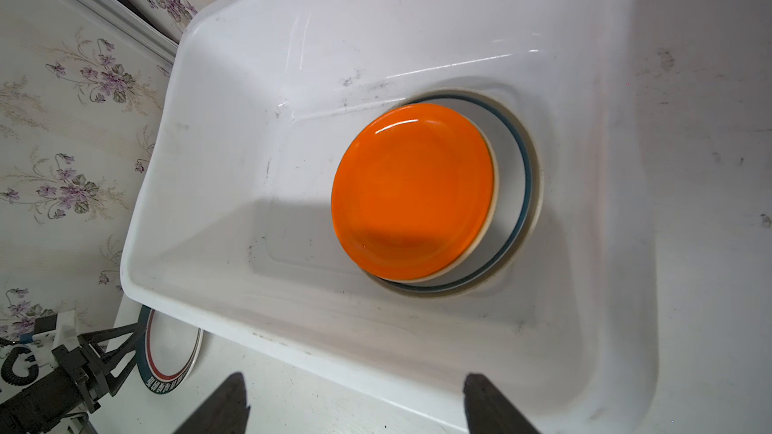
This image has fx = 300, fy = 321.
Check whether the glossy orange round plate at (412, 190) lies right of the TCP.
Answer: Yes
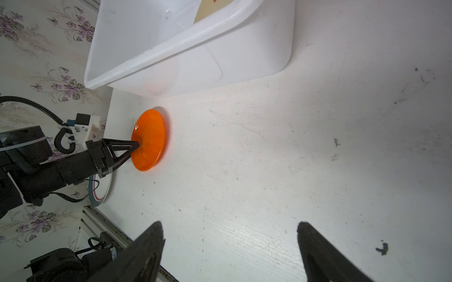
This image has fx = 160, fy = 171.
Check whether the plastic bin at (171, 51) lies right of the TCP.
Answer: No
